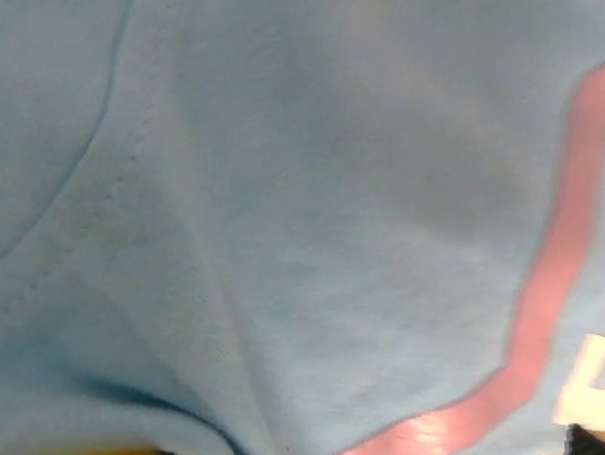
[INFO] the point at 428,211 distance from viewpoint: 110 mm
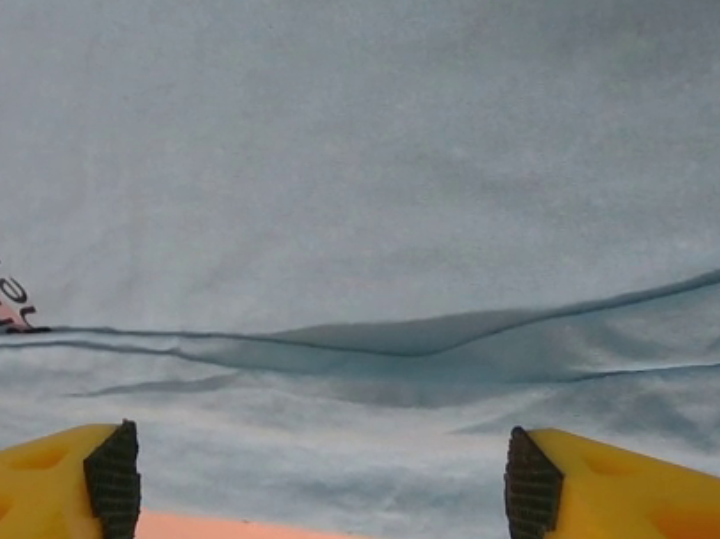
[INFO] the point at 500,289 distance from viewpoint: 160 mm
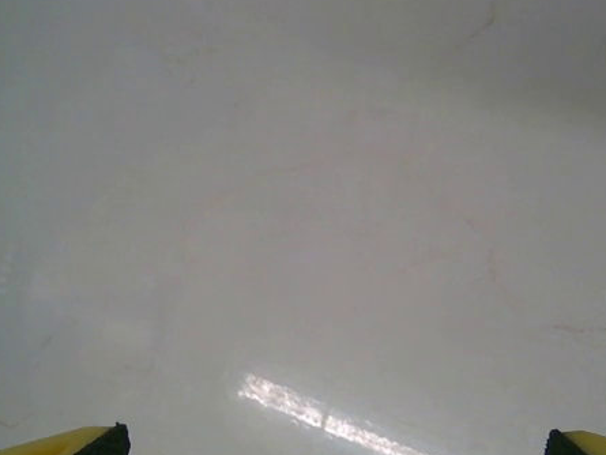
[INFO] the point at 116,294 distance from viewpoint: 347 mm
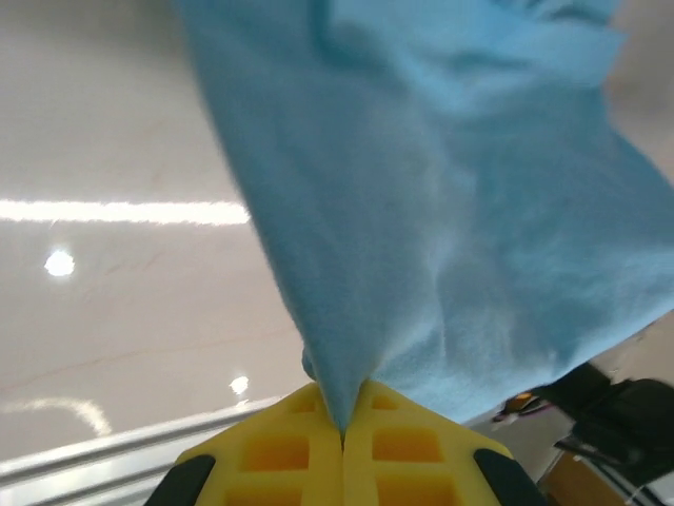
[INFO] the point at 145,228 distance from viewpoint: 173 mm
